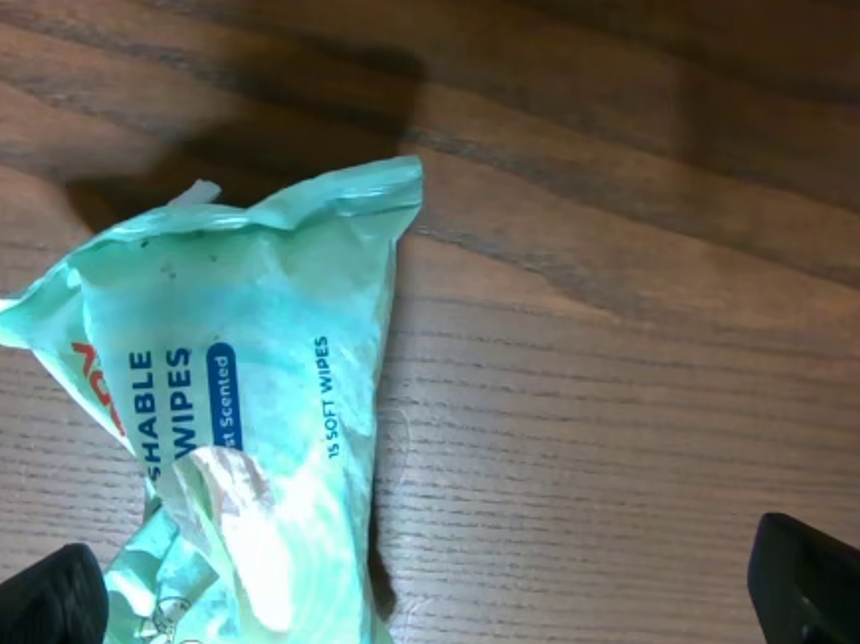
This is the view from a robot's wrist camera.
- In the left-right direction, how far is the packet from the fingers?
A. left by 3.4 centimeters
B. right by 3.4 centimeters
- A
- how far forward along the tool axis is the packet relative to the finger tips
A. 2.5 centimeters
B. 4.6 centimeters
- A
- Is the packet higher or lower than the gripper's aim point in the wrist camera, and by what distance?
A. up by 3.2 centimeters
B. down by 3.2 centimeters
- A
